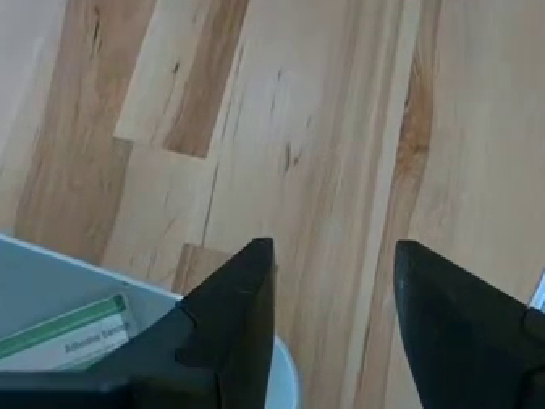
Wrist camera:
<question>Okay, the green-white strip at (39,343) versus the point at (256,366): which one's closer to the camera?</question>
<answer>The point at (256,366).</answer>
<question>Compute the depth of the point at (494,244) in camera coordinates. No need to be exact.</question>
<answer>25 centimeters.</answer>
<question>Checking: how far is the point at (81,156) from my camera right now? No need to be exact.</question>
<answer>24 centimeters.</answer>
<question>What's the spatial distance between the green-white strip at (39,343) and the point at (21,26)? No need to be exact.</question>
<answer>15 centimeters.</answer>
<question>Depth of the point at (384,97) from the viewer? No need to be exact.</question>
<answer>26 centimeters.</answer>
